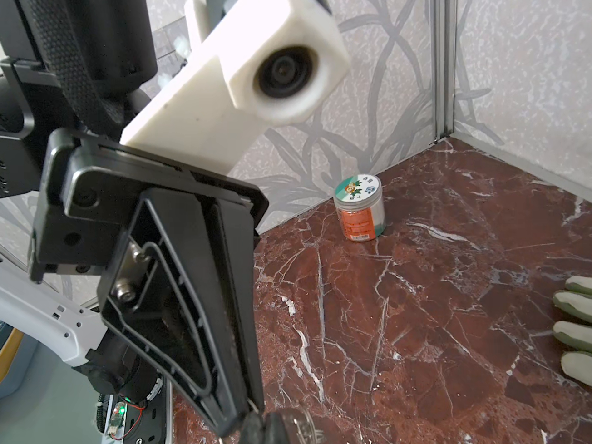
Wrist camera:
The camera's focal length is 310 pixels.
The small jar width? Roughly is fine. -> Approximately 79 millimeters.
what depth is the small jar at
Roughly is fine. -> Approximately 535 millimeters.
